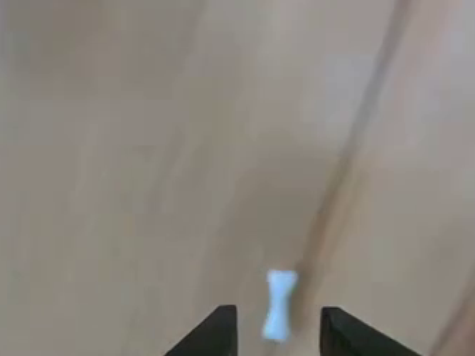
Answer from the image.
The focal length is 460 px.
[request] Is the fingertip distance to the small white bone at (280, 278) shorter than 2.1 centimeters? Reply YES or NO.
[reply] NO.
